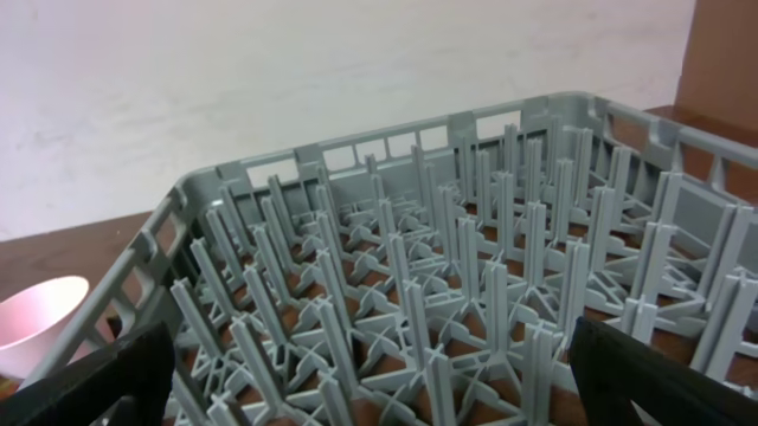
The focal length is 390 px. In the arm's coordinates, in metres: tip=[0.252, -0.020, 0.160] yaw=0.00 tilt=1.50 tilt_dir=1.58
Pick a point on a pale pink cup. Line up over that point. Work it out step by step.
Pale pink cup: pixel (38, 311)
Spot straight below the gripper: below the picture
Gap right in the picture ≈ -0.299 m
Gap up in the picture ≈ 0.165 m
Picture right, in the arm's axes = (cos(yaw), sin(yaw)) = (cos(0.00), sin(0.00)) = (1.000, 0.000)
Picture up, in the arm's axes = (-sin(yaw), cos(yaw)) = (0.000, 1.000)
Move = gap right · picture right + gap up · picture up = -0.299 · (1.000, 0.000) + 0.165 · (0.000, 1.000) = (-0.299, 0.165) m
Target = tip + move = (0.252, -0.020) + (-0.299, 0.165) = (-0.047, 0.145) m
Length of the move = √((-0.299)² + 0.165²) = 0.342 m
Lined up before moving (within 0.02 m)? 0.342 ≥ 0.02, so no
